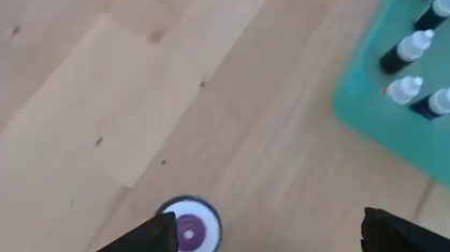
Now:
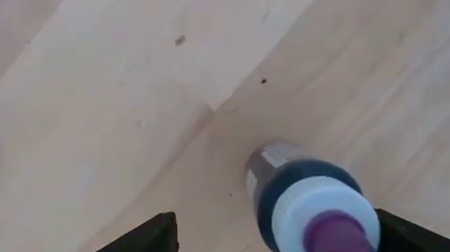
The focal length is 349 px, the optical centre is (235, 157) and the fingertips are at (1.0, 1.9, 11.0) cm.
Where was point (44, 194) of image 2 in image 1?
out of view
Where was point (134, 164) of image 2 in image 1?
[70, 237]
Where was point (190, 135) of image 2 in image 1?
[113, 208]
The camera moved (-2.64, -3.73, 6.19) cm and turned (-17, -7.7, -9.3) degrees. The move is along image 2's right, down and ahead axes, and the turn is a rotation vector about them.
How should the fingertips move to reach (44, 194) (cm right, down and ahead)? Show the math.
Match in image 1: out of view, so can't triangulate
Depth by eye: about 18.3 cm
Right of the camera = (x - centre x) * depth / focal length = (44 - 235) * 18.3 / 349 = -10.0 cm
Down from the camera = (y - centre y) * depth / focal length = (194 - 157) * 18.3 / 349 = 1.9 cm
From the fingertips = (right, down, depth) - fingertips = (-10.0, 1.9, 18.3) - (1.0, 1.9, 11.0) = (-11.0, 0.0, 7.3) cm
Is that point where the fingertips would close? no
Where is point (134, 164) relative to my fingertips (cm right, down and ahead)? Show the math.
Match in image 1: (70, 237)
Lens distortion: small
Without the rotation = (70, 237) rotated by (17, 7.7, 9.3) degrees = (124, 109)
Shift in y = 109 - 164 = -55 px
Pixels from centre = 109 - 157 = -48 px
Depth = (focal length * move down - pixels from centre * move ahead) / shift = (349 * (-3.73) - (-48) * 6.19) / (-55) = (-1301.77 - (-297.12)) / (-55) = -1004.65 / (-55) = 18.3 cm
Right of the camera = (x - centre x) * depth / focal length = (134 - 235) * 18.3 / 349 = -5.3 cm
Down from the camera = (y - centre y) * depth / focal length = (164 - 157) * 18.3 / 349 = 0.4 cm
From the fingertips = (right, down, depth) - fingertips = (-5.3, 0.4, 18.3) - (1.0, 1.9, 11.0) = (-6.3, -1.5, 7.3) cm
Is that point where the fingertips would close? no
